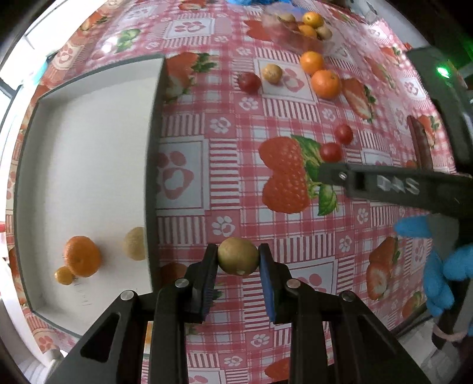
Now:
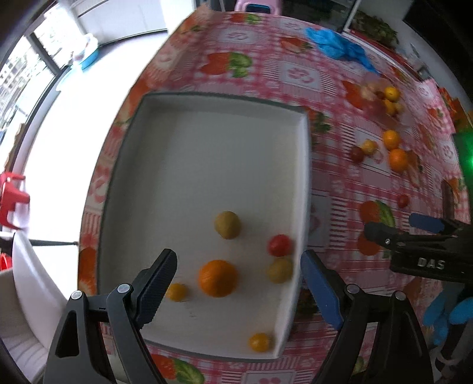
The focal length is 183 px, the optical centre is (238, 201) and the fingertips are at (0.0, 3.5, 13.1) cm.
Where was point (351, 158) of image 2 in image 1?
[242, 89]
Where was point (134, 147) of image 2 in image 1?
[33, 147]
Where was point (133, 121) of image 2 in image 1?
[31, 124]
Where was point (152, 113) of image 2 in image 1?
[50, 110]
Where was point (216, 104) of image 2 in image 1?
[88, 83]
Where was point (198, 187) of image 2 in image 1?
[72, 165]
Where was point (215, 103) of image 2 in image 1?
[87, 83]
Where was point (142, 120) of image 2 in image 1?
[39, 120]
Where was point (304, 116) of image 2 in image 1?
[161, 60]
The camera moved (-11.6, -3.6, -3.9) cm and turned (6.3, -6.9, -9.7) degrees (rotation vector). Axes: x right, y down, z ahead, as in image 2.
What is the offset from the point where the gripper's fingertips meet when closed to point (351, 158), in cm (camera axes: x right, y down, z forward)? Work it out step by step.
Match in image 1: (242, 89)
Lens distortion: too large to triangulate
Estimated depth ≈ 21.5 cm
Right of the camera ≈ 15.8 cm
Down from the camera ≈ -6.0 cm
Offset = (right, down, depth) − fingertips = (15.8, -6.0, 21.5) − (0.0, 3.5, 13.1) = (15.8, -9.5, 8.4) cm
Would closing now pinch that exact spot? no
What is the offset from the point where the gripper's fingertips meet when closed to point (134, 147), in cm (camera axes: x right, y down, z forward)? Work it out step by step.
Match in image 1: (33, 147)
Lens distortion: too large to triangulate
Estimated depth ≈ 19.6 cm
Right of the camera ≈ -13.0 cm
Down from the camera ≈ -6.7 cm
Offset = (right, down, depth) − fingertips = (-13.0, -6.7, 19.6) − (0.0, 3.5, 13.1) = (-13.0, -10.2, 6.5) cm
Would closing now pinch that exact spot? no
